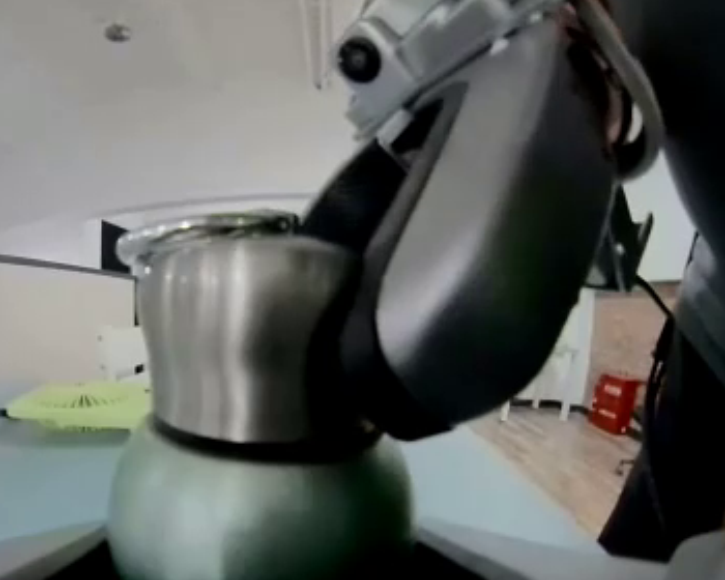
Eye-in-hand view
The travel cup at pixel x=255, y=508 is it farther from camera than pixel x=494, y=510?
No
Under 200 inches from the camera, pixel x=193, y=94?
Yes
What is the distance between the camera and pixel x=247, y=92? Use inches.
Looks like 129 inches.
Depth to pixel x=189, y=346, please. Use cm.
It's about 6 centimeters away.
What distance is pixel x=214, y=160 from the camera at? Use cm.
326 centimeters from the camera.
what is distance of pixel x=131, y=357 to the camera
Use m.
Depth: 0.62 meters.
